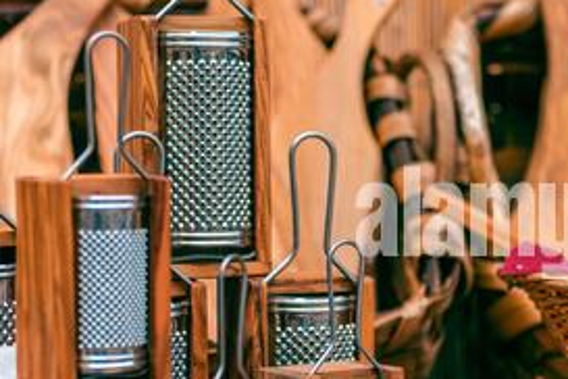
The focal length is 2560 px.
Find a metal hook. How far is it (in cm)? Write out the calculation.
Pixel: (296, 198)
Edge pixels: (269, 284), (319, 132)
Size in the image = sqrt((319 - 269)^2 + (284 - 132)^2) = 160 px
Physical size: about 9.2 cm
Depth = focal length * physical size / size in the image = 2560 * 9.2 / 160 = 147.2 cm
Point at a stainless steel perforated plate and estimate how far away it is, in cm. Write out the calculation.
Pixel: (209, 138)
Edge pixels: (204, 34), (215, 248)
Size in the image = sqrt((215 - 204)^2 + (248 - 34)^2) = 214 px
Physical size: about 12.6 cm
Depth = focal length * physical size / size in the image = 2560 * 12.6 / 214 = 150.7 cm
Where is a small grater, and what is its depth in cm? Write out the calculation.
Pixel: (109, 257)
Edge pixels: (105, 32), (113, 377)
Size in the image = sqrt((113 - 105)^2 + (377 - 32)^2) = 345 px
Physical size: about 18.8 cm
Depth = focal length * physical size / size in the image = 2560 * 18.8 / 345 = 139.5 cm
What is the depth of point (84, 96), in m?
1.934
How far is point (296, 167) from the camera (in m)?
1.937
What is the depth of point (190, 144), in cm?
150.8
